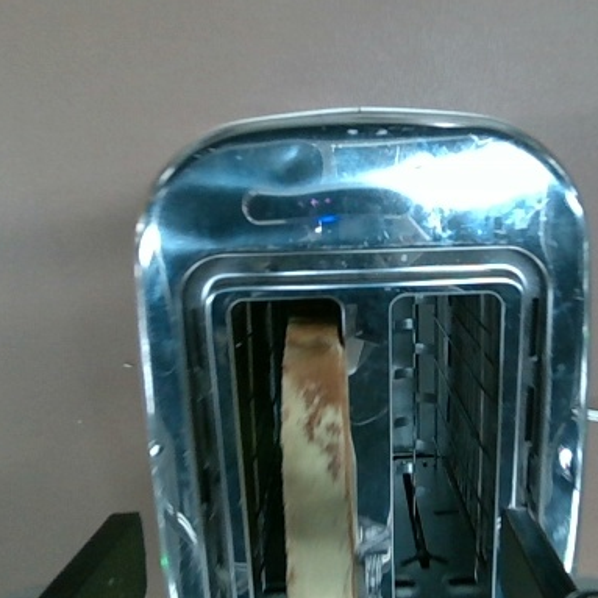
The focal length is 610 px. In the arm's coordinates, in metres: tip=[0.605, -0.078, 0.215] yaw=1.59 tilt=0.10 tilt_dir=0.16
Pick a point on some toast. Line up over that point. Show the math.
Toast: pixel (319, 486)
Going straight down, the gripper lands at: (324, 497)
Gap right in the image ≈ -0.002 m
Gap up in the image ≈ 0.004 m
Image right, in the arm's axes = (cos(yaw), sin(yaw)) = (cos(1.59), sin(1.59)) = (-0.019, 1.000)
Image up, in the arm's axes = (-sin(yaw), cos(yaw)) = (-1.000, -0.019)
Move = gap right · image right + gap up · image up = -0.002 · (-0.019, 1.000) + 0.004 · (-1.000, -0.019) = (-0.004, -0.002) m
Target = tip + move = (0.605, -0.078) + (-0.004, -0.002) = (0.601, -0.080) m
Length of the move = √((-0.004)² + (-0.002)²) = 0.004 m
Already lined up (within 0.02 m)? 0.004 < 0.02, so yes
